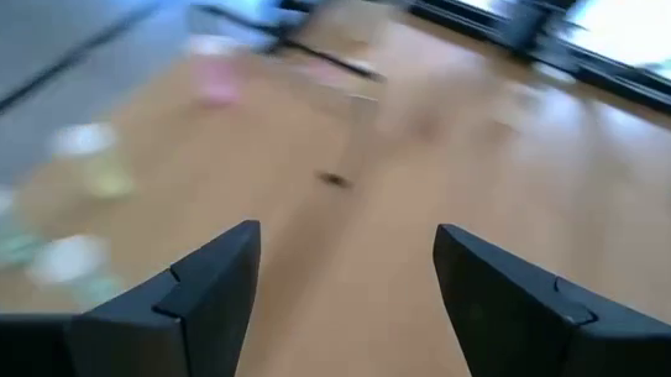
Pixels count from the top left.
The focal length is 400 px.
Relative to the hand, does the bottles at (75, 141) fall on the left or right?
For the bottles at (75, 141), it's left.

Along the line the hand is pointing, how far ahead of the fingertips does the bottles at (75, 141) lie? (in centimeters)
17.9 centimeters from the fingertips.

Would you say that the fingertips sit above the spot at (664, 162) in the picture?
No.

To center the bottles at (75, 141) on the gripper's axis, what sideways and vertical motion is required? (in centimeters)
The gripper should go 18.1 centimeters left and 2.2 centimeters down.

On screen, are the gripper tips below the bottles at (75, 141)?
Yes.

